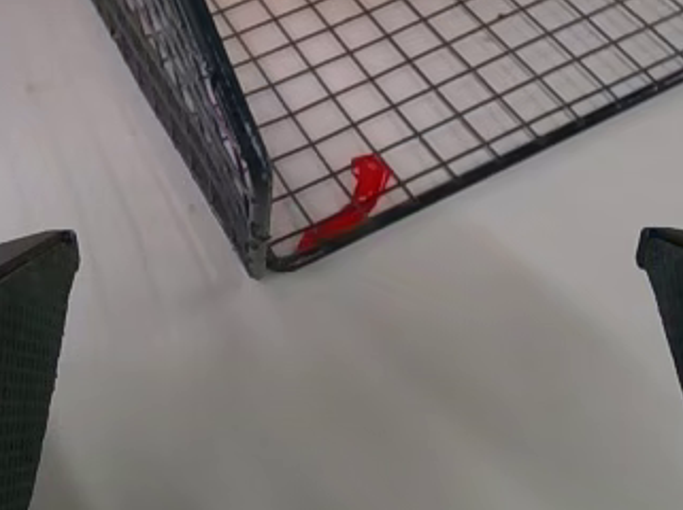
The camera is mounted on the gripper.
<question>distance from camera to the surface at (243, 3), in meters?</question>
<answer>0.257 m, roughly.</answer>
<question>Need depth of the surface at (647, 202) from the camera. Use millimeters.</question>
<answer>Estimated at 210 mm.</answer>
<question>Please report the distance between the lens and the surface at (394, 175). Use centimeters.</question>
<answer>21.9 cm.</answer>
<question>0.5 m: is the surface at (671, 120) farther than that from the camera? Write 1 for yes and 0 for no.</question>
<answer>0</answer>
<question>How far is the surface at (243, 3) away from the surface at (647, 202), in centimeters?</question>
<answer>They're about 13.3 cm apart.</answer>
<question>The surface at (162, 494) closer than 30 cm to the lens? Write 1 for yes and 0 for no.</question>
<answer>1</answer>
